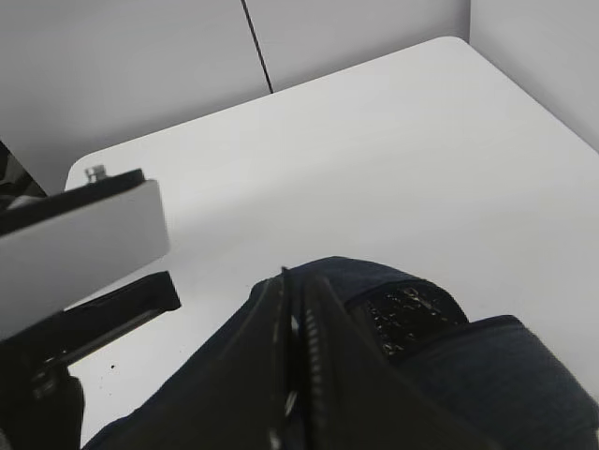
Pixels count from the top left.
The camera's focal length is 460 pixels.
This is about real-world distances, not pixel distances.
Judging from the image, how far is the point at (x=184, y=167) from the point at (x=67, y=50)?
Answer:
approximately 227 millimetres
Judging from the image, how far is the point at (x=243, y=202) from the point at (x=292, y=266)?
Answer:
approximately 126 millimetres
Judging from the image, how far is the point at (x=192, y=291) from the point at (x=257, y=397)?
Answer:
approximately 423 millimetres
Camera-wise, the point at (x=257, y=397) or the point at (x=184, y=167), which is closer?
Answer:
the point at (x=257, y=397)
